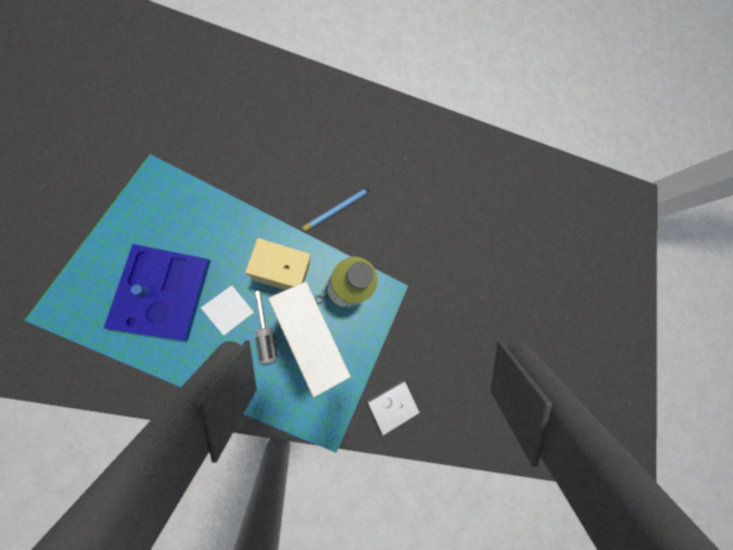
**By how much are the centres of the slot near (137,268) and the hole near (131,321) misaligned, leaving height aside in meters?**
0.070

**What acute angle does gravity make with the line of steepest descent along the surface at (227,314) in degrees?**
90

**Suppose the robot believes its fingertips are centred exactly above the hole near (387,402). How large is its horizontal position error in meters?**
0.136

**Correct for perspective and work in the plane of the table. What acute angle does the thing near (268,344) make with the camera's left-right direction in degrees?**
78

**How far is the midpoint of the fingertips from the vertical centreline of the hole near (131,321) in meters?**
0.244

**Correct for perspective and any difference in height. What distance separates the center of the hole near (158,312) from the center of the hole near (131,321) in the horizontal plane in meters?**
0.032

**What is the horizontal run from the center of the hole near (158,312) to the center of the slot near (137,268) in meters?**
0.065

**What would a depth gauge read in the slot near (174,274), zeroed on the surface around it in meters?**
0.007

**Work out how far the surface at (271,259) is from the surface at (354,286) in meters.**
0.117

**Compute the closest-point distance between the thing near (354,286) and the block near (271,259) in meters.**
0.033

